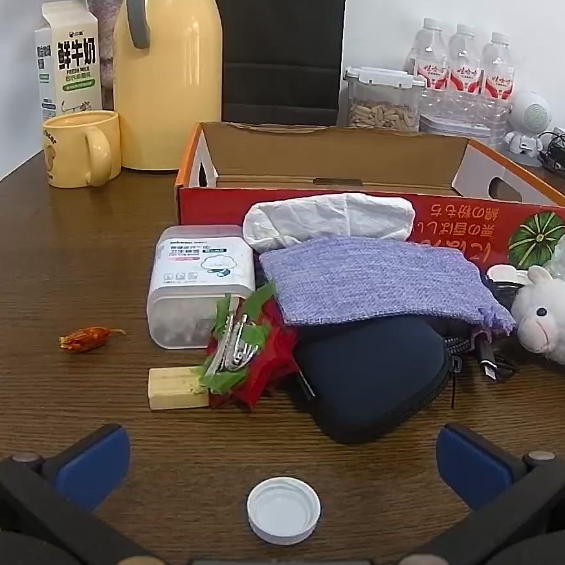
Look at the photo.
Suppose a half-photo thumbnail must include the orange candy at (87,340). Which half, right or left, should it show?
Left.

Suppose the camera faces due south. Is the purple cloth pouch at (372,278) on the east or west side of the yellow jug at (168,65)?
West.

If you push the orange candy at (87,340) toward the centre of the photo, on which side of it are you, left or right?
Left.

